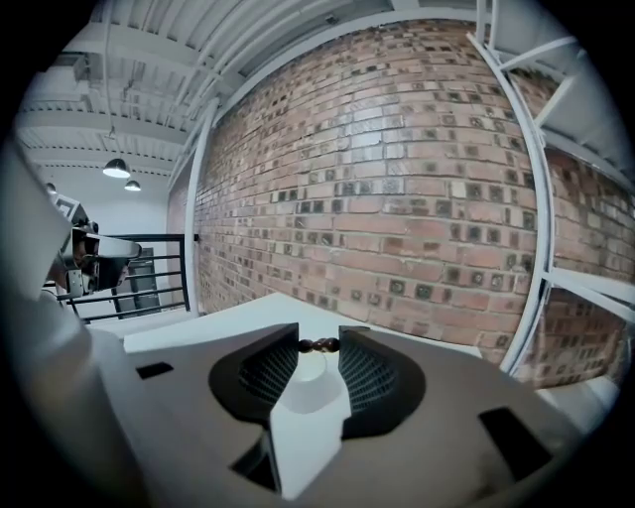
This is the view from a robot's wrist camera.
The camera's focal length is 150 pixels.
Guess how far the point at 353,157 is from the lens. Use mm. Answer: Approx. 485 mm.
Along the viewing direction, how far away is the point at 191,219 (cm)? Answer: Approx. 118.0 cm.
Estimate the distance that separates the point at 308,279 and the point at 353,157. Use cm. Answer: Approx. 51.0 cm.
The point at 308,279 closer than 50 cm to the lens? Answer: No.
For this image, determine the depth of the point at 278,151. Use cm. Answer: Approx. 69.2 cm.
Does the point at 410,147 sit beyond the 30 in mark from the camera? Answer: No.
